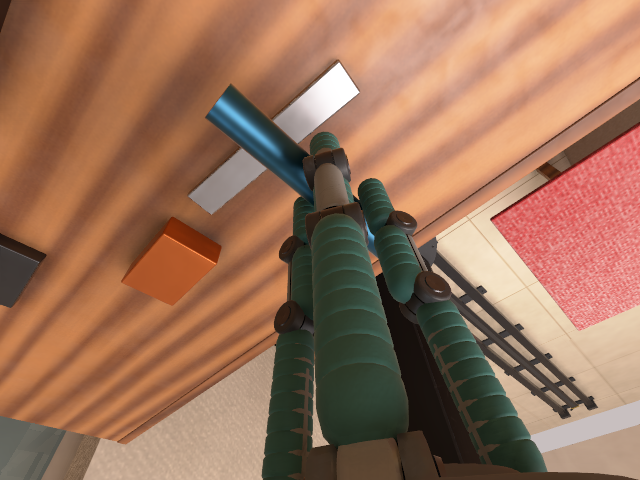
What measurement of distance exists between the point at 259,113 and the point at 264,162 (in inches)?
0.89

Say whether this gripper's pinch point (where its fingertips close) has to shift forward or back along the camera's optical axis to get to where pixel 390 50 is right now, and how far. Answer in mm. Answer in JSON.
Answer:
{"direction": "forward", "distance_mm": 63}

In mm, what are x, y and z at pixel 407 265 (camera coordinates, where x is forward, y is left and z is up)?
(130, -36, -11)

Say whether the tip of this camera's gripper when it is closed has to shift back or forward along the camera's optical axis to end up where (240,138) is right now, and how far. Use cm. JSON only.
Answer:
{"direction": "back", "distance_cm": 2.7}

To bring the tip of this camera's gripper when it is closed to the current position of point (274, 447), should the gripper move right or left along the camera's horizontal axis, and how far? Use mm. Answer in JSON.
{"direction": "left", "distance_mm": 23}

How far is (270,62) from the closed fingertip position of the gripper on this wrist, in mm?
134

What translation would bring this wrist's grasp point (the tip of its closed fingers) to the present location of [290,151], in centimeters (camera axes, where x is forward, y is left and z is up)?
(-1.9, 2.3, 1.8)

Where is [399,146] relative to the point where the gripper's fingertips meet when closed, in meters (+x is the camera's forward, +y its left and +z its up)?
(0.111, -0.063, 0.059)

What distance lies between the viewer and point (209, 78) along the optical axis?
0.794 ft

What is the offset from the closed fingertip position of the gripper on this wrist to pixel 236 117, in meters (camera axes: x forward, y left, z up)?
(-0.033, 0.046, 0.029)

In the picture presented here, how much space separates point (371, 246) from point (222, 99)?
114mm

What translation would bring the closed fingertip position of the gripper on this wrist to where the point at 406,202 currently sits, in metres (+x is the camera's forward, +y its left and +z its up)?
(0.150, -0.080, 0.013)

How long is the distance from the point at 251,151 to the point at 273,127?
0.02m

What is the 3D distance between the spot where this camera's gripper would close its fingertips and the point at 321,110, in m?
0.11

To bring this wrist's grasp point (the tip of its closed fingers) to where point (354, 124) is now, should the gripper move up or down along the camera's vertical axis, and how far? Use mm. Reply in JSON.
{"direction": "up", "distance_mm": 74}

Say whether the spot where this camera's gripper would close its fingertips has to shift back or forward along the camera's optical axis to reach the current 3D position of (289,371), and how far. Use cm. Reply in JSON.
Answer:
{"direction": "back", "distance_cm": 5.9}

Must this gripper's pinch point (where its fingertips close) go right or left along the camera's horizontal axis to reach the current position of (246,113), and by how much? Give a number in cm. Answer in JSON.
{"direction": "left", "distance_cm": 4.2}

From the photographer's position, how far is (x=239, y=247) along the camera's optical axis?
0.35 m

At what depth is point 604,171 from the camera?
0.30 m

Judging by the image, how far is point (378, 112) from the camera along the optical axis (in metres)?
0.27
